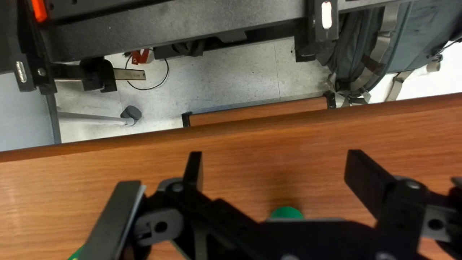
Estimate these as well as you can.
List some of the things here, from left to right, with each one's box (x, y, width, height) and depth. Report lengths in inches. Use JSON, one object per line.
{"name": "red clamp", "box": [132, 49, 18, 16], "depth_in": 37.9}
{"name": "green round object", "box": [270, 207, 35, 12], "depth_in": 8.7}
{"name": "gray backpack", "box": [316, 0, 146, 103], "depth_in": 26.8}

